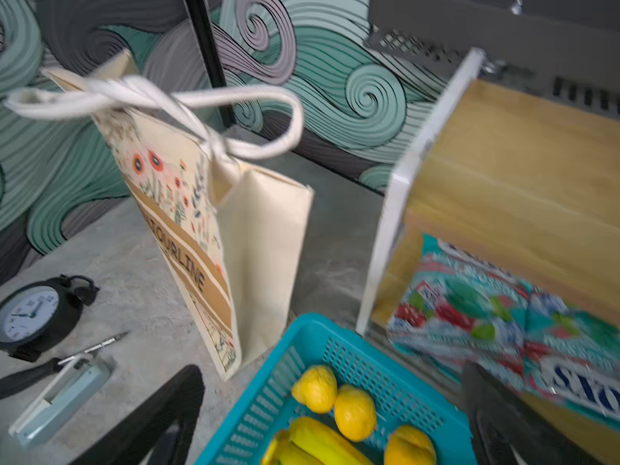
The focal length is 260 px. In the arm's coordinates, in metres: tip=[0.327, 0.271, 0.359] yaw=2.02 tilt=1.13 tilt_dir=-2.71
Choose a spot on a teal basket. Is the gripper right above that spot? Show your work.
Teal basket: pixel (315, 341)
Going straight down, the gripper lands at: (318, 428)
Offset right in the image ≈ -0.005 m
Offset up in the image ≈ 0.093 m
Image right, in the arm's axes = (cos(yaw), sin(yaw)) = (cos(2.02), sin(2.02)) = (-0.434, 0.901)
Image up, in the arm's axes = (-sin(yaw), cos(yaw)) = (-0.901, -0.434)
Move = offset right × image right + offset up × image up = -0.005 × (-0.434, 0.901) + 0.093 × (-0.901, -0.434) = (-0.082, -0.045) m
Goal = tip + move = (0.327, 0.271) + (-0.082, -0.045) = (0.245, 0.226) m
Distance to move = √((-0.082)² + (-0.045)²) = 0.094 m
Lined up (within 0.02 m)? 0.094 ≥ 0.02, so no
